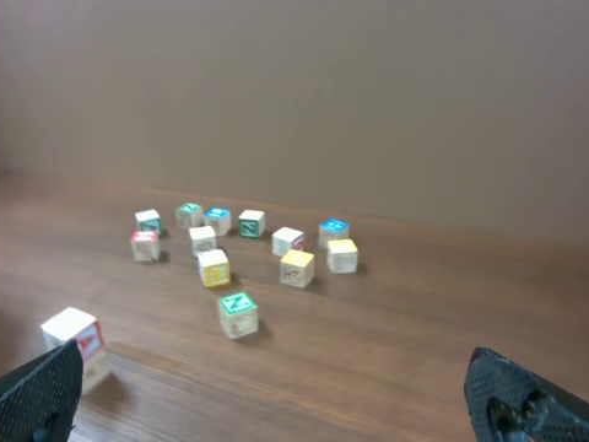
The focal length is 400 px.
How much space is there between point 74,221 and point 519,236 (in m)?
0.68

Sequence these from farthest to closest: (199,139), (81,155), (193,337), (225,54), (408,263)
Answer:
(81,155)
(199,139)
(225,54)
(408,263)
(193,337)

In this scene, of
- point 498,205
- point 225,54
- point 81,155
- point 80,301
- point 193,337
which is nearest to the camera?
point 193,337

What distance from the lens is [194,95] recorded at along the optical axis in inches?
26.03

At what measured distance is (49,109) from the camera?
78.3cm

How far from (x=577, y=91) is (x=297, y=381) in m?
0.47

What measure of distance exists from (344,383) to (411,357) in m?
0.07

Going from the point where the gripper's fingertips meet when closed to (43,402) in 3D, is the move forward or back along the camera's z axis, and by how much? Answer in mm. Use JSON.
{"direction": "back", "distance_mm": 18}

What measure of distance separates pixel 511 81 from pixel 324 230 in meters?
0.30

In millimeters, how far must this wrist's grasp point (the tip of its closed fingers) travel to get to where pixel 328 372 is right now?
267

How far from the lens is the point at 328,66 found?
22.55 inches

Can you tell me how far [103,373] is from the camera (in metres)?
0.33

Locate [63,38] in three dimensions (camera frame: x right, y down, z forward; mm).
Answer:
(-425, -335, 703)

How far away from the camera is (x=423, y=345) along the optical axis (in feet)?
1.23

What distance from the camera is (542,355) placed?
362 millimetres

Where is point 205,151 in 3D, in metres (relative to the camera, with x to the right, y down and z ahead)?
(-0.158, -0.123, 0.698)

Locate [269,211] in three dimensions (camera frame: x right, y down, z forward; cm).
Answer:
(-4.2, -1.5, 66.1)

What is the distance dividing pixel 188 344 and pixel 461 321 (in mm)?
270

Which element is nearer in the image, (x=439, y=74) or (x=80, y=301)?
(x=80, y=301)

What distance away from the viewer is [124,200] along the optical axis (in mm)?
707

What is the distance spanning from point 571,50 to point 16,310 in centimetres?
69.4

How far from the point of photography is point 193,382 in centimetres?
33.0

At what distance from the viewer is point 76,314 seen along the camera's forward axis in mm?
315

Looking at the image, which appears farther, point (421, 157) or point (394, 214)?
point (394, 214)

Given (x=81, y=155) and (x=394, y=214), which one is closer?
(x=394, y=214)

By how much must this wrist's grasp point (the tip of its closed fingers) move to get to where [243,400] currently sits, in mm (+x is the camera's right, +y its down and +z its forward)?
(-36, 108, 219)

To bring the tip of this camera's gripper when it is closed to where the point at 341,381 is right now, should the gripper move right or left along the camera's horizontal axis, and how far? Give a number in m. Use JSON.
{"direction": "right", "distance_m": 0.044}
